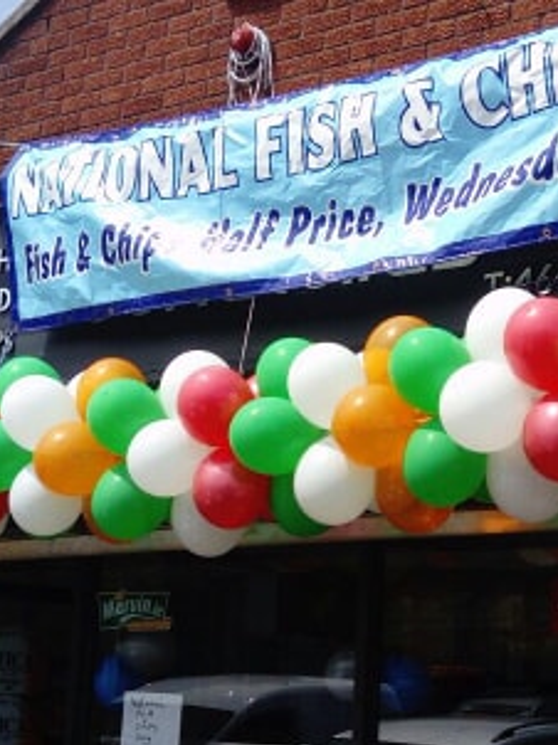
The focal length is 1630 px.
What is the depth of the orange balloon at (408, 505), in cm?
521.1
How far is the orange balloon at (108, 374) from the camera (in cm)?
596.1
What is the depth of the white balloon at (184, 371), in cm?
576.6
